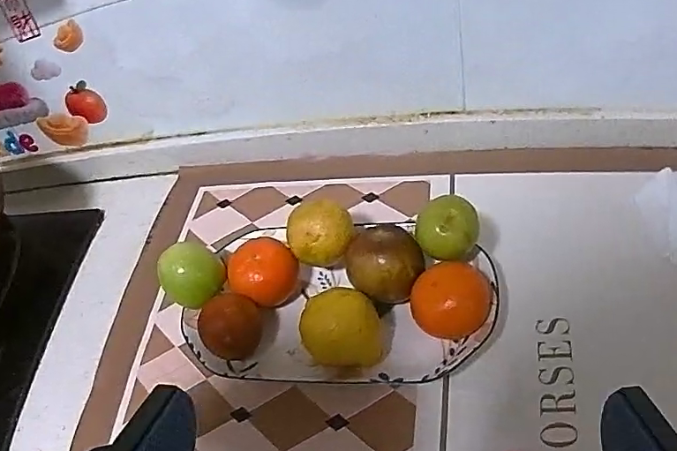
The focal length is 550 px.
(1) Does the left side of the frame lie nearer to the brown fruit seen at (230, 320) than the right side does?
Solution: Yes.
(2) Suppose the brown fruit seen at (230, 320) gets towed away from the yellow fruit seen at (338, 325). Which side of the brown fruit seen at (230, 320) is at the back, left or right?
Solution: Right.
